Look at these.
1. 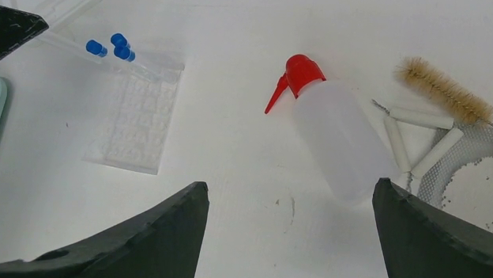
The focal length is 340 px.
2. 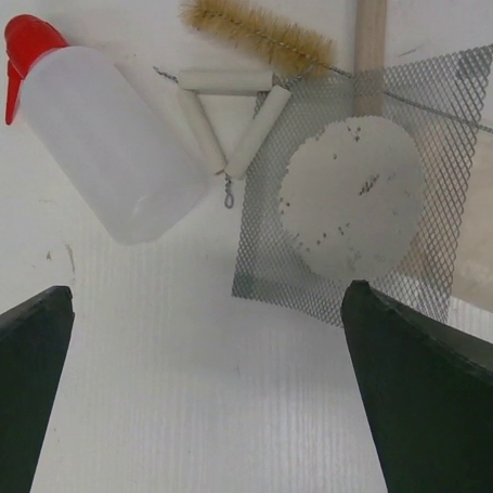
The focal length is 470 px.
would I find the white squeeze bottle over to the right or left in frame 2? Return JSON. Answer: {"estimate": "left"}
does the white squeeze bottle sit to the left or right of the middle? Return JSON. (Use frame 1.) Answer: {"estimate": "right"}
